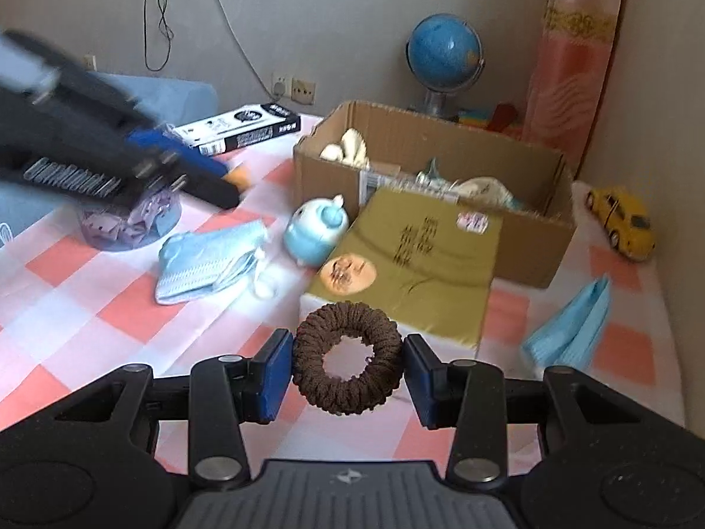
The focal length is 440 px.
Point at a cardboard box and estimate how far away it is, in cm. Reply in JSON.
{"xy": [535, 238], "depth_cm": 30.6}
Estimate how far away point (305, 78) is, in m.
1.414
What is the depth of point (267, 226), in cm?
37.7
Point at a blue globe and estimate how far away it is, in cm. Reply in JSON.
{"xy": [444, 50], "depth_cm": 102.5}
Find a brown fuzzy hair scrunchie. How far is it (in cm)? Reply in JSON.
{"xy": [323, 329], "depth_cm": 14.7}
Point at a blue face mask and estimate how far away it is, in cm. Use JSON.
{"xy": [198, 263], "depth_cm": 29.0}
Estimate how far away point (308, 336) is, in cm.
14.3
